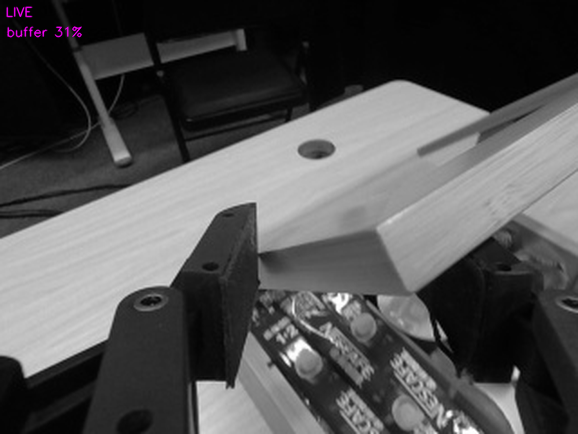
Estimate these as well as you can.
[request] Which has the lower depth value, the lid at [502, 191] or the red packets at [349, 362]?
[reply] the lid
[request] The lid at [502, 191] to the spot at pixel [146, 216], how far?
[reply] 1.4 feet
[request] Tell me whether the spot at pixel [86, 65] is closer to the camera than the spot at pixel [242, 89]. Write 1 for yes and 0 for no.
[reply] 0
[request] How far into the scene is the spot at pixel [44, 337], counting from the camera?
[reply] 1.1 feet
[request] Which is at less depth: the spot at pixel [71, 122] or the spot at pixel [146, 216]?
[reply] the spot at pixel [146, 216]
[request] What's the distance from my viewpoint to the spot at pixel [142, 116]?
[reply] 6.9 feet
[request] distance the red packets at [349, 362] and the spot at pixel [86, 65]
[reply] 6.4 feet
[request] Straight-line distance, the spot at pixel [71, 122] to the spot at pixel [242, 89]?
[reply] 4.1 feet
